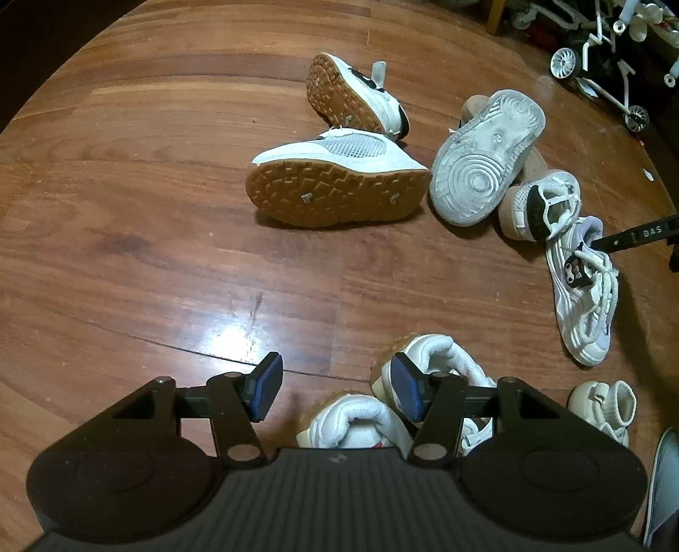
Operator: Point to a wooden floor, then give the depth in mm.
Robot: (127,255), 249 mm
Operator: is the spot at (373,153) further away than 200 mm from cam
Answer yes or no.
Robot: Yes.
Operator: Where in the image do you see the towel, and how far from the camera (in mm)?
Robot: I don't see any towel in this image.
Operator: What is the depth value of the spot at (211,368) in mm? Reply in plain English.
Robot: About 227 mm.
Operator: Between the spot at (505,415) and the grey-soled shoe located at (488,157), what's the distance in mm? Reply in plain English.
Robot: They're about 284 mm apart.
